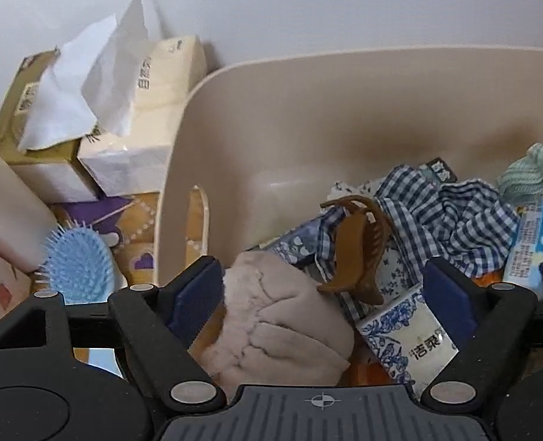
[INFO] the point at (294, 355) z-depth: 20.5 centimeters.
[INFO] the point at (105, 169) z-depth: 33.5 centimeters.
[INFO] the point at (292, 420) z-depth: 6.3 centimeters.
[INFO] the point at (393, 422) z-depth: 6.0 centimeters.
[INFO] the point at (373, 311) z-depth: 22.6 centimeters.
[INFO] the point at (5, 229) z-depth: 29.5 centimeters.
